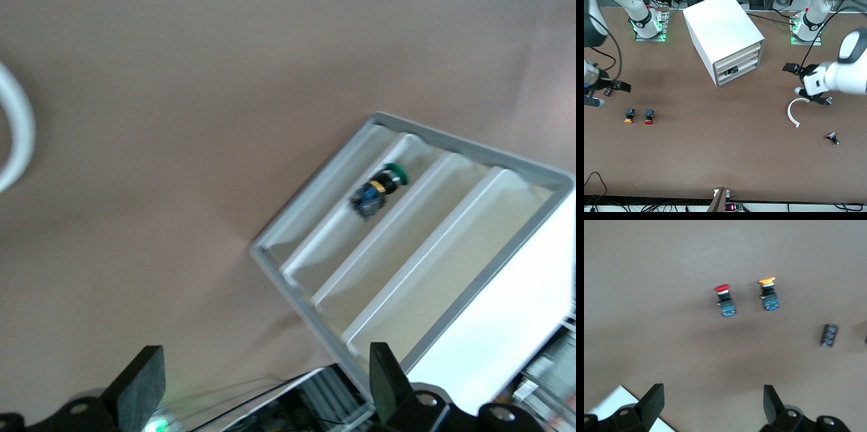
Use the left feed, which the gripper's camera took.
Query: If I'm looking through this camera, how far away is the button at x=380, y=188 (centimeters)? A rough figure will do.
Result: It's about 45 cm away.
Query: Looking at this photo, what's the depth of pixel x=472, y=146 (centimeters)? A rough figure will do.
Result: Close to 40 cm.
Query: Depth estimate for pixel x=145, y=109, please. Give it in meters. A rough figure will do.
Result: About 0.37 m from the camera.
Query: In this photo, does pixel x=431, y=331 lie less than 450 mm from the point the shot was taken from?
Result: Yes.
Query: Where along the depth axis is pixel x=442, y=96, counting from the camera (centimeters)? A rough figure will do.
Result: It's 58 cm away.
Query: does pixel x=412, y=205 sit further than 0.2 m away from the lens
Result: Yes.
